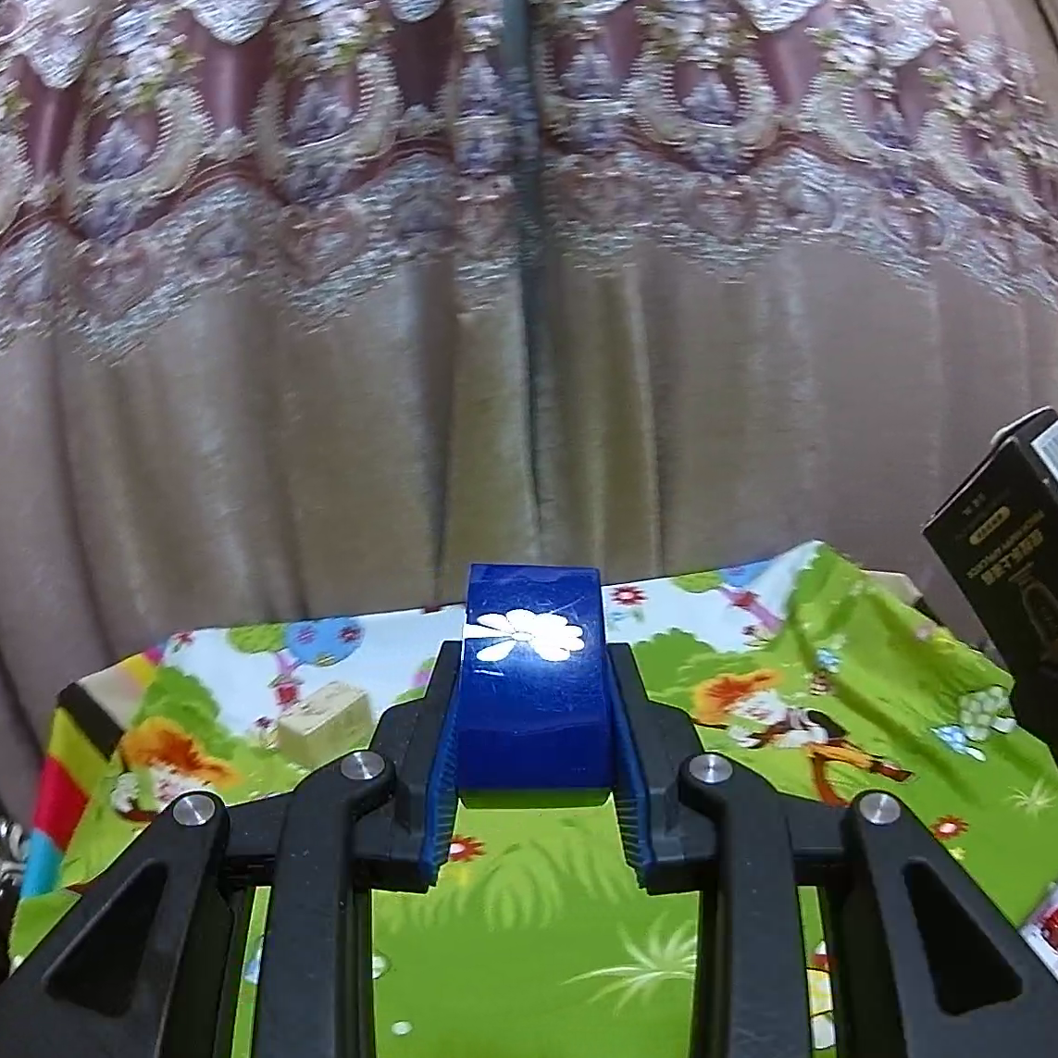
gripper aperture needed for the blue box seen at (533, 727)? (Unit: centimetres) 2.7 cm.
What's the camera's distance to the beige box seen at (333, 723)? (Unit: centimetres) 51.3 cm.
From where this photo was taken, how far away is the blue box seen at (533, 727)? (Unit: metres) 0.095 m.
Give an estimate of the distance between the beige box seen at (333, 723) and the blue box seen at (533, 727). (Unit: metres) 0.495 m.
